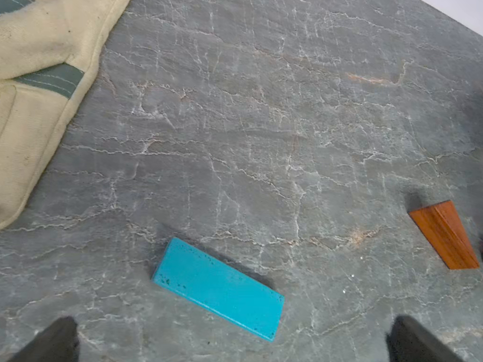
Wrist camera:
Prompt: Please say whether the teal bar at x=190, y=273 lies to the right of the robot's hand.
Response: no

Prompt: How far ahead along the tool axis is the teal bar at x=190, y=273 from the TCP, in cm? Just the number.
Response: 9.2

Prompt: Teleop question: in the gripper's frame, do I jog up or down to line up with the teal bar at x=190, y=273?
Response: down

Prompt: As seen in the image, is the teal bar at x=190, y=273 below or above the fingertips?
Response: above

